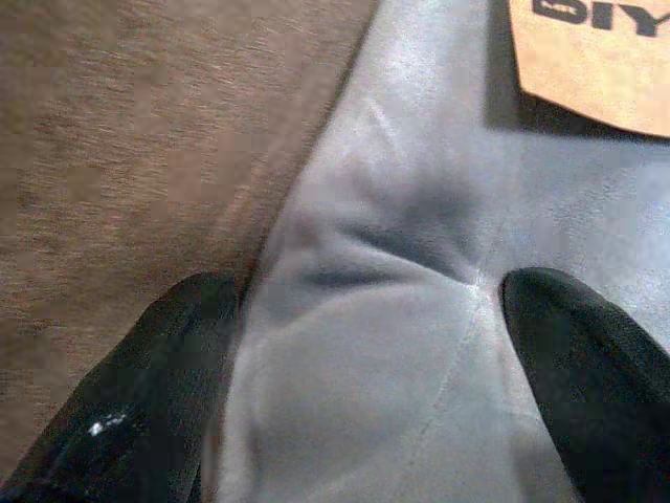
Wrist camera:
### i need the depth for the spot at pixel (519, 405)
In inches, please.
Estimated at 3.8 in.

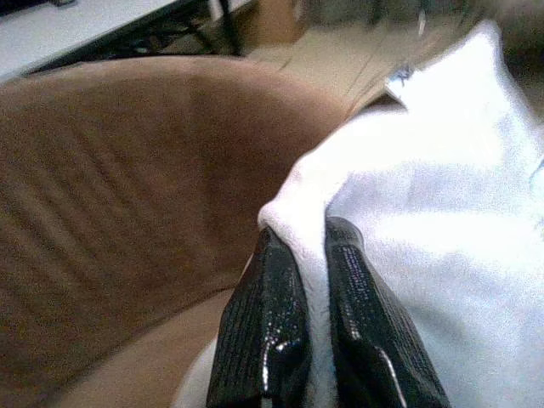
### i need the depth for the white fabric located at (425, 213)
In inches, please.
Estimated at 4.3 in.

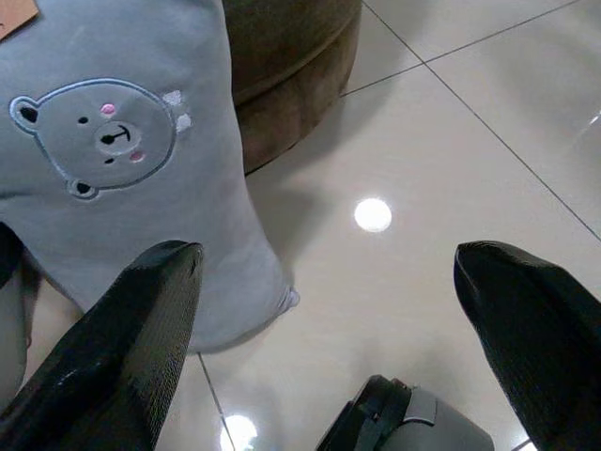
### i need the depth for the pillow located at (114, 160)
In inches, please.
Estimated at 9.3 in.

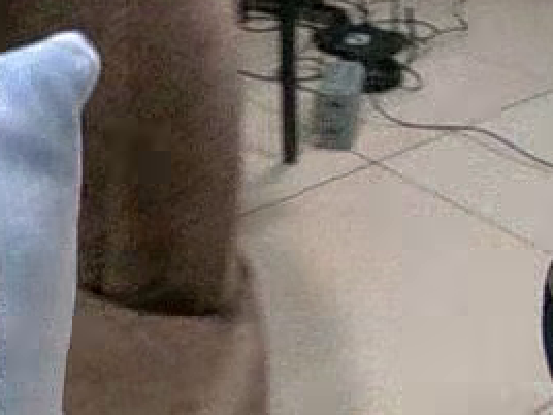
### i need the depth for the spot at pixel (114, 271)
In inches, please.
Estimated at 21.0 in.

